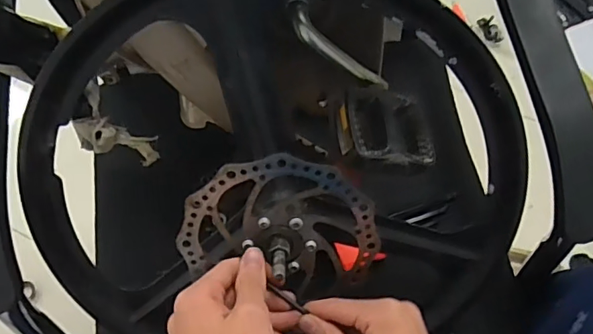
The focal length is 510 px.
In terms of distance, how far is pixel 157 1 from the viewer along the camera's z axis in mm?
359

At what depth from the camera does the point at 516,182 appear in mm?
419

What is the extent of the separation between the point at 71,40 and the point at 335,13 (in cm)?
19.5

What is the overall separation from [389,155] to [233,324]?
0.166 meters

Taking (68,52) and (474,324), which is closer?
(68,52)

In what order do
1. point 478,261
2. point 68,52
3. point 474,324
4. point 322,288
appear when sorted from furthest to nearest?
point 474,324 → point 478,261 → point 322,288 → point 68,52

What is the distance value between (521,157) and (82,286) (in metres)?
0.401

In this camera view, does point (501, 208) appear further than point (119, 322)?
No

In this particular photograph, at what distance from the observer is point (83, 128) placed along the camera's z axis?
0.505 metres

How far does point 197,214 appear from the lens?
15.11 inches

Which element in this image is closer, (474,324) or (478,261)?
(478,261)

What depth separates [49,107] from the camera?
0.392m

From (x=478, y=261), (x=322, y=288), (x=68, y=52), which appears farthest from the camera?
(x=478, y=261)

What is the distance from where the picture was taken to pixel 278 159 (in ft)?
1.189

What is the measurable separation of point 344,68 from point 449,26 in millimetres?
91

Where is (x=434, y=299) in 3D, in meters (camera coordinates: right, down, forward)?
(0.133, 0.128, 0.487)

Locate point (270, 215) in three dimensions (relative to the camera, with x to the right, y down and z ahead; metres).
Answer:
(-0.019, 0.037, 0.388)

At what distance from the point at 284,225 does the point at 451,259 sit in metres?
0.177

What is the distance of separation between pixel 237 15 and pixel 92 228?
0.377 meters

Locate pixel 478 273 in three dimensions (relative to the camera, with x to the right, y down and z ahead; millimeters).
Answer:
(171, 100, 473)

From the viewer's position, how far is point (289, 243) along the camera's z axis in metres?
0.397

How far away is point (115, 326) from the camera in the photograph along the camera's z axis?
49.9 centimetres

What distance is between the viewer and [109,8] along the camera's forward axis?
0.354 m
